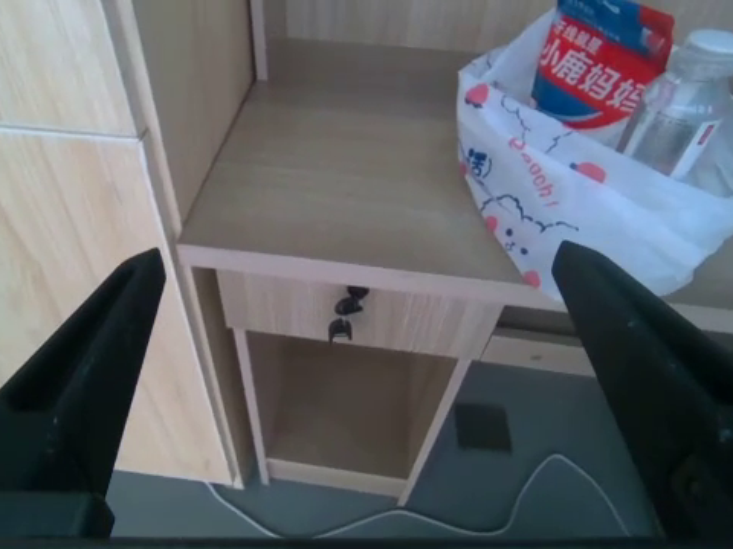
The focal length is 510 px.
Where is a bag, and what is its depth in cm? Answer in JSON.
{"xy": [559, 189], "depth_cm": 39.9}
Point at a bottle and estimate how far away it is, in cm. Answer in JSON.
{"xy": [687, 99], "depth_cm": 33.7}
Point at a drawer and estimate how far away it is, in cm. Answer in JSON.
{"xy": [417, 322], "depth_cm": 50.5}
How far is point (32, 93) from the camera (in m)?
0.36
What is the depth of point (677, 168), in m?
0.36
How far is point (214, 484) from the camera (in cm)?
95.3
